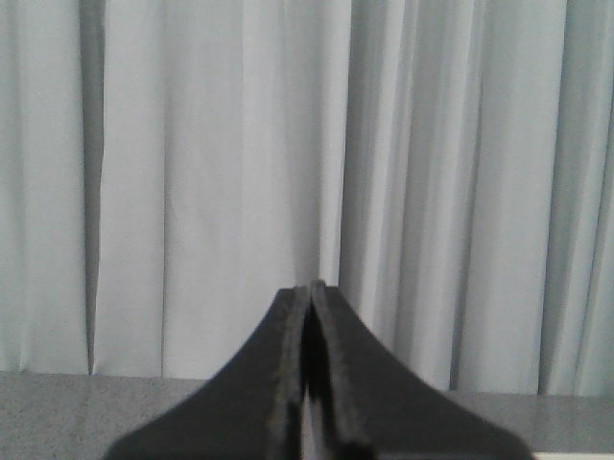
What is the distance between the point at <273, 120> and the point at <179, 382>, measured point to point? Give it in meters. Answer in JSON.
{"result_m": 0.370}
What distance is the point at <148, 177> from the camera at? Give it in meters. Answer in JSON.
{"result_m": 0.620}
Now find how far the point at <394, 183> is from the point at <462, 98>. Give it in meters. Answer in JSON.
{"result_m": 0.153}
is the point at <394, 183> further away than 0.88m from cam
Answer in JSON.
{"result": false}
